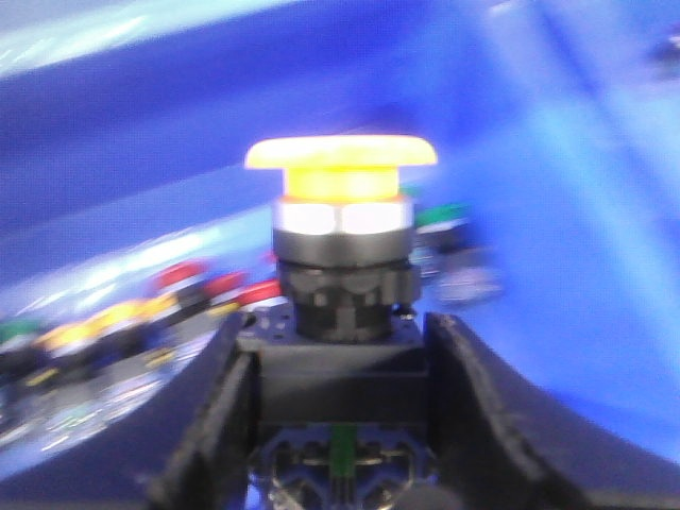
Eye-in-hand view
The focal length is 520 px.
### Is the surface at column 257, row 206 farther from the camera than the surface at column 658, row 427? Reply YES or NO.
YES.

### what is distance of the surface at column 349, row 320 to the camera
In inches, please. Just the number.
3.8

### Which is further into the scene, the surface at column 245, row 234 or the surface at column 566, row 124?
surface at column 245, row 234

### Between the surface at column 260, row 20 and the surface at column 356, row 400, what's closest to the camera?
surface at column 356, row 400

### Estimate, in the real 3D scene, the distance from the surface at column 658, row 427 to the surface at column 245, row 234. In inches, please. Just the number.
11.9

